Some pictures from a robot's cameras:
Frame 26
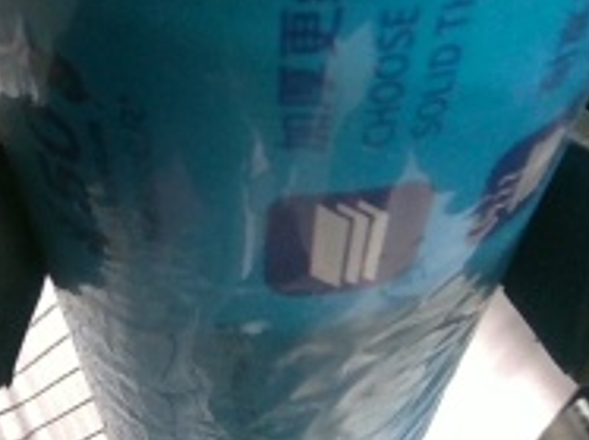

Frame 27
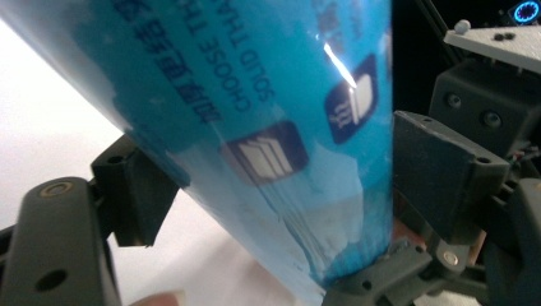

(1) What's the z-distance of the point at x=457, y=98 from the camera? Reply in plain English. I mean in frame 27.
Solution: The photo places the point at x=457, y=98 at a depth of 14.7 cm.
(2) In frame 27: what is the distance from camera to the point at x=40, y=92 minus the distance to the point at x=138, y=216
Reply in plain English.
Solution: From the camera, the point at x=40, y=92 is more distant than the point at x=138, y=216 by 7.4 cm.
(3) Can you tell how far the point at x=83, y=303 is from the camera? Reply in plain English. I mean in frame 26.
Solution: The distance between the lens and the point at x=83, y=303 is 8.6 cm.
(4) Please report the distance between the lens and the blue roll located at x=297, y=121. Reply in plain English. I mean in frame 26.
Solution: Relative to the camera, the blue roll located at x=297, y=121 sits at a depth of 5.7 cm.
